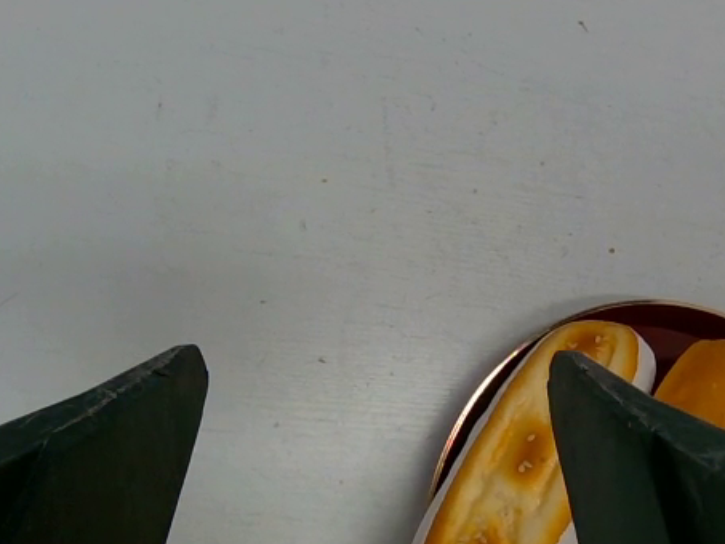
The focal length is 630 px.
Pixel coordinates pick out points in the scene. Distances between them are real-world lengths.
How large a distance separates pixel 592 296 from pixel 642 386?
0.300 ft

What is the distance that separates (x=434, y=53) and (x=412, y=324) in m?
0.19

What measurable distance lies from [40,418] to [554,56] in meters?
0.43

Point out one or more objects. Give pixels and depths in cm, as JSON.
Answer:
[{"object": "oval roll", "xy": [514, 543], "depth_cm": 26.8}]

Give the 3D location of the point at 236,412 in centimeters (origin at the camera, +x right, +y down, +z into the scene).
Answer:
(-6.8, 7.6, 34.3)

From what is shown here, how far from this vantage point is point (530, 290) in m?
0.39

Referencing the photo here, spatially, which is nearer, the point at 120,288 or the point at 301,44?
the point at 120,288

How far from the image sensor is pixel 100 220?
36.4 centimetres

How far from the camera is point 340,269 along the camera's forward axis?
1.232 feet

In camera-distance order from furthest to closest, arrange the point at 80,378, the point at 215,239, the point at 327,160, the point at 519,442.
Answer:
1. the point at 327,160
2. the point at 215,239
3. the point at 80,378
4. the point at 519,442

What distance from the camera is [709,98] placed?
0.46 m

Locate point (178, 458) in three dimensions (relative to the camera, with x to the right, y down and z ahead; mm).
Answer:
(-39, 39, 133)

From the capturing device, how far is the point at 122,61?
395 millimetres

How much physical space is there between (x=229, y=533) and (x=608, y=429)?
26.8cm

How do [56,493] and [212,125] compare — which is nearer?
[56,493]

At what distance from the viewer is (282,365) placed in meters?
0.35

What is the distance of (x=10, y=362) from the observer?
1.100 ft

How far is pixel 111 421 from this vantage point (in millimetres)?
101
